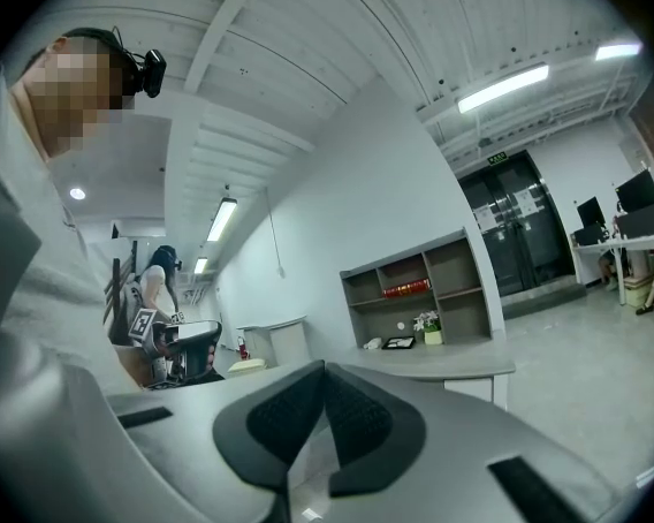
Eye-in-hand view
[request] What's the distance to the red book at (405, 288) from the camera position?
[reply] 3.1 ft
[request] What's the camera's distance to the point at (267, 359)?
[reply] 4.8 ft
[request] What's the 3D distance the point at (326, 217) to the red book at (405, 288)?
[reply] 3.2 ft
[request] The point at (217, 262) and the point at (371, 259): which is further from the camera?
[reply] The point at (217, 262)
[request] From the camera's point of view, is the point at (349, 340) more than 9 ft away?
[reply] No
